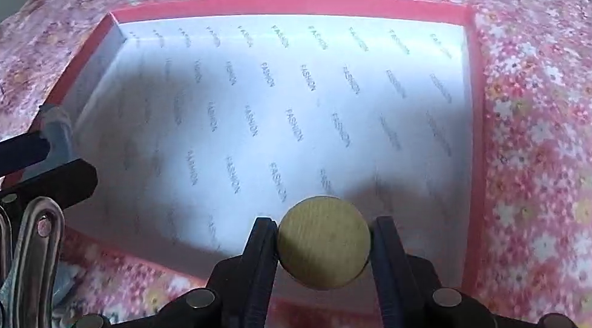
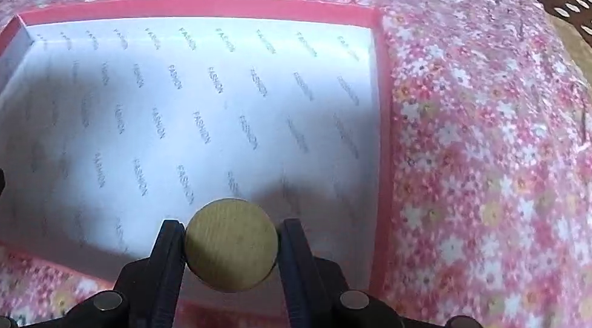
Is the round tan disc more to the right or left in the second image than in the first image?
left
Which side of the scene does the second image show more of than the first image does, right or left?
right
